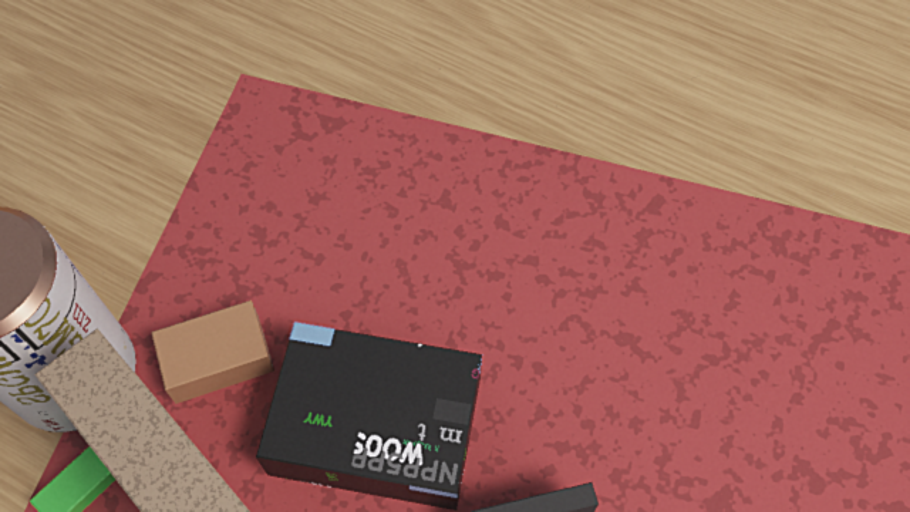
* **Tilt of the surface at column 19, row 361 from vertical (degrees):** 0
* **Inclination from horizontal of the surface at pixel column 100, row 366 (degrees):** 0
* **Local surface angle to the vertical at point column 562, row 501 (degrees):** 90
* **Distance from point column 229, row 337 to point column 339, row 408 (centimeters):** 7.4
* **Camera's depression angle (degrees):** 62
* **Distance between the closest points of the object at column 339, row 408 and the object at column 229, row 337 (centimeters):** 1.1
